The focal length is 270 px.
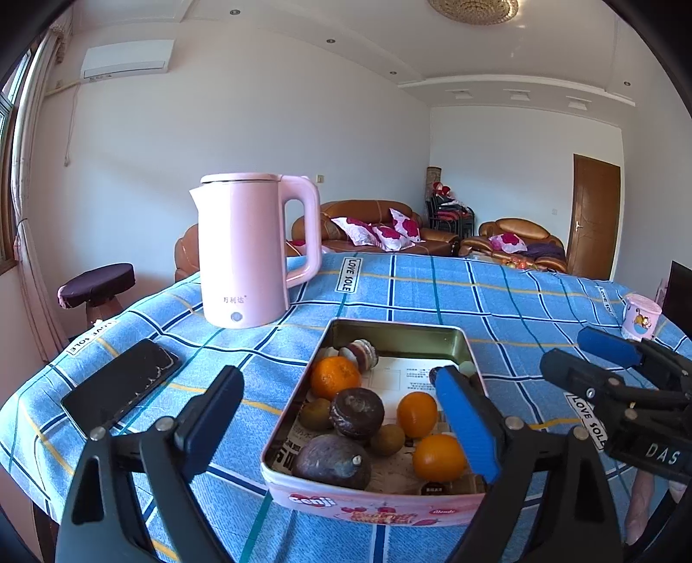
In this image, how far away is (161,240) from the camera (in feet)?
5.72

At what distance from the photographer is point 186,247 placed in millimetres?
1397

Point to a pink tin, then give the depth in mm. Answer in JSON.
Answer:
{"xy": [372, 504], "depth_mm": 109}

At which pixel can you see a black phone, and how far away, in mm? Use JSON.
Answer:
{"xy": [121, 385], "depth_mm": 200}

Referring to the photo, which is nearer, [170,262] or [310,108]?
[170,262]

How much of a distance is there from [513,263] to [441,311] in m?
1.88

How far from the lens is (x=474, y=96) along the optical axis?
2.85m

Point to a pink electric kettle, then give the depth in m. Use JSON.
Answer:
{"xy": [248, 251], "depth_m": 0.337}

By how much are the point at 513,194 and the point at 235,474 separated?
14.881 ft

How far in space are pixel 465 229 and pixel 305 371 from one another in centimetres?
413.6

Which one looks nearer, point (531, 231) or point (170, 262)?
point (170, 262)

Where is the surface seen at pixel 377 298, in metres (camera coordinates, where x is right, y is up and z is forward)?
(0.064, -0.003, 0.432)

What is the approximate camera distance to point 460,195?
12.785 feet

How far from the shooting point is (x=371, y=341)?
11.78 inches

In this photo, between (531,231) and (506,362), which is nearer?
(506,362)

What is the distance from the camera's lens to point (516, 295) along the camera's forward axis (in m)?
0.42

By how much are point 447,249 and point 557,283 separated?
9.522 ft

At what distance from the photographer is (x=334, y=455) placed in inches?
5.15

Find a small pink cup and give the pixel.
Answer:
(640, 316)

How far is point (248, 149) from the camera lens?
2031mm

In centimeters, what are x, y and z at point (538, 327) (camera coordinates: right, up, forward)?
(33.4, -5.2, 34.8)
